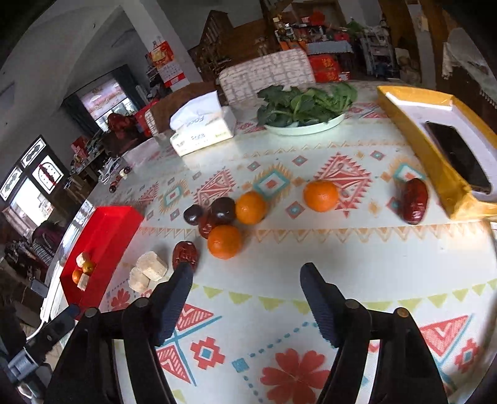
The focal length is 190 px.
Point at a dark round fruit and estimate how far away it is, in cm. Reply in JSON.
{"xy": [192, 215], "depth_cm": 23.3}
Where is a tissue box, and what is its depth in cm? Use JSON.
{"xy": [209, 129], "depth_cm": 36.0}
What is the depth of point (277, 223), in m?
0.200
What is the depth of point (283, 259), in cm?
17.1
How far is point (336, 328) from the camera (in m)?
0.062
